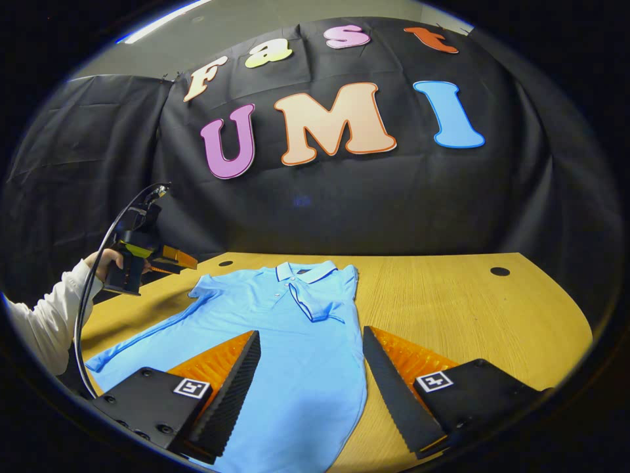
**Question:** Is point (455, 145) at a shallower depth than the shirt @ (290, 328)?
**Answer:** nope

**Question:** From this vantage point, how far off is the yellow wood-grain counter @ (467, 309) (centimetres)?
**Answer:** It's 27.4 centimetres away.

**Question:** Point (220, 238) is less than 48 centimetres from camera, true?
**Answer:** nope

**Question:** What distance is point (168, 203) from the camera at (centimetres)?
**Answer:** Its depth is about 87.0 centimetres.

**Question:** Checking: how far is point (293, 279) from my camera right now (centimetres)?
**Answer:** Around 50.6 centimetres.

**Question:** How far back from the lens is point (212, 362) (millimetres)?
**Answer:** Its depth is about 87 millimetres.

